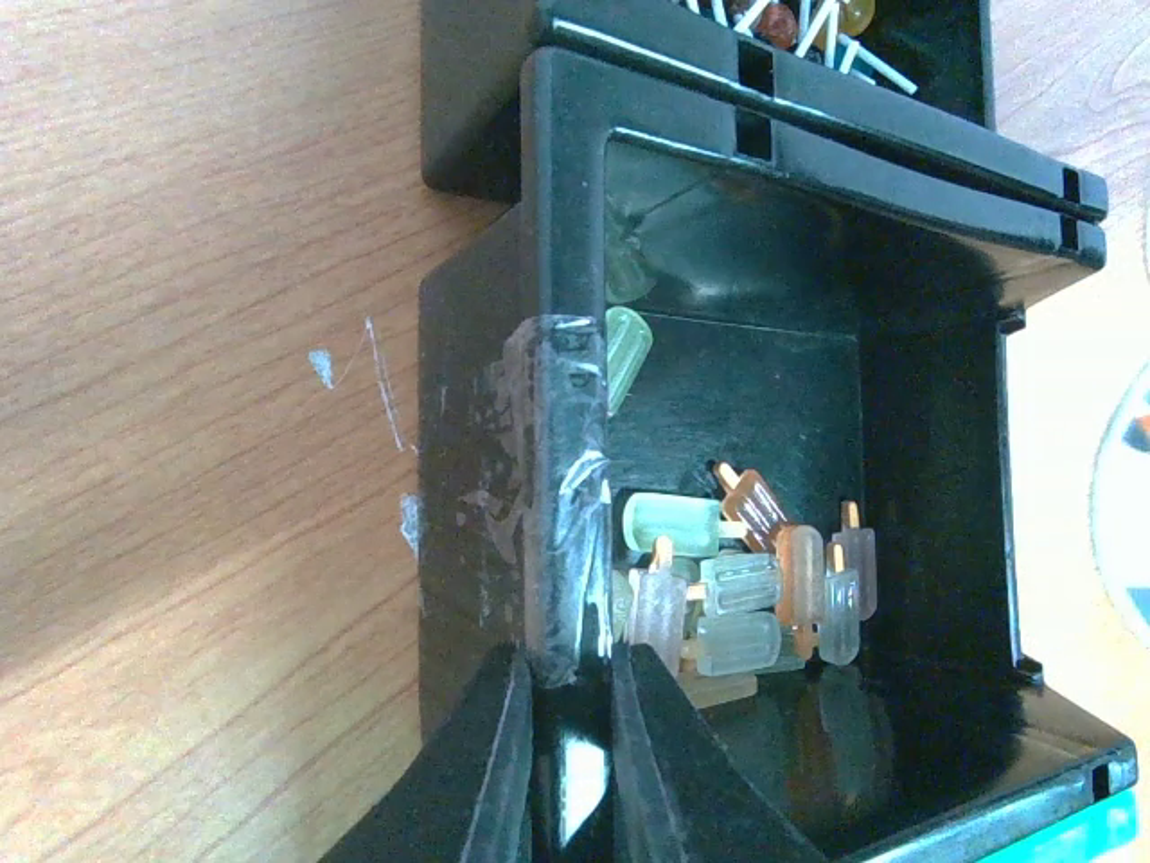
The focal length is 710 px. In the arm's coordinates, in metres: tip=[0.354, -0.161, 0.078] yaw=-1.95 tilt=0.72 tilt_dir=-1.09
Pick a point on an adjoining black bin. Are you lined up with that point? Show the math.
Adjoining black bin: pixel (832, 310)
Going straight down, the gripper lands at: (573, 688)
Offset right in the picture: about 0.104 m
Offset up in the picture: about 0.076 m
Picture right, in the arm's axes = (cos(yaw), sin(yaw)) = (cos(-1.95), sin(-1.95)) = (-0.370, -0.929)
Picture up, in the arm's axes = (-sin(yaw), cos(yaw)) = (0.929, -0.370)
Move = offset right * picture right + offset up * picture up = 0.104 * (-0.370, -0.929) + 0.076 * (0.929, -0.370) = (0.032, -0.125) m
New position = tip + move = (0.354, -0.161) + (0.032, -0.125) = (0.386, -0.286) m
Length of the move = sqrt(0.032^2 + (-0.125)^2) = 0.129 m
Lined up (within 0.02 m)? 0.129 >= 0.02, so no
